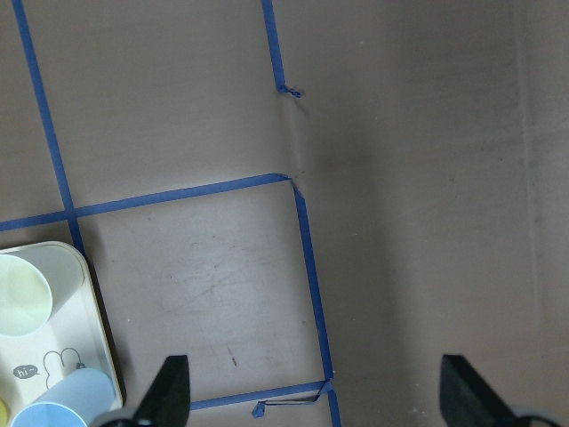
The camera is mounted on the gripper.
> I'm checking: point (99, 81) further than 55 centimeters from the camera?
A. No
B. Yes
A
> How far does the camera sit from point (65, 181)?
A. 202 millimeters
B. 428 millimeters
B
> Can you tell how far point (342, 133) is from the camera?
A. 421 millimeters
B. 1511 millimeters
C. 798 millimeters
A
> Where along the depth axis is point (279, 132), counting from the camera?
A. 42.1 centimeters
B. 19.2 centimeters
A
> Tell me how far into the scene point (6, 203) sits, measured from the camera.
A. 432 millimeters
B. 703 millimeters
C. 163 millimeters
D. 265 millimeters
A
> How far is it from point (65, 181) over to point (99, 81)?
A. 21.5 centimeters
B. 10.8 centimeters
B
